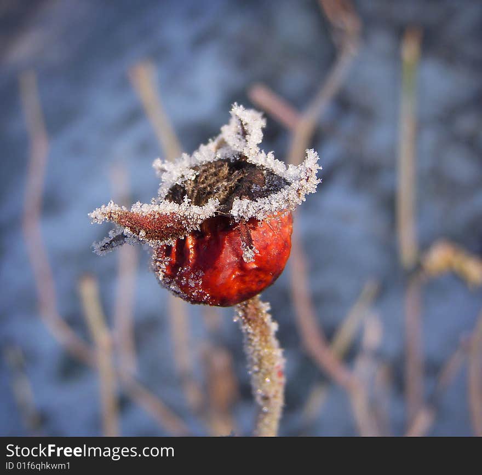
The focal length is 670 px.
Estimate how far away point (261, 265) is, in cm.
7.9
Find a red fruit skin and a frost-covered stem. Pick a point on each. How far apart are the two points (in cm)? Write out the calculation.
Red fruit skin: at (224, 261), depth: about 7.8 cm
Frost-covered stem: at (263, 363), depth: about 8.5 cm
Gap across the image: about 1.4 cm
Depth gap = 8.5 - 7.8 = 0.7 cm
Straight-line distance = sqrt(gap across the image^2 + depth gap^2) = sqrt(1.4^2 + 0.7^2) = 1.6 cm
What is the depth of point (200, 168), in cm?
8.0
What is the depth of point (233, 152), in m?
0.080
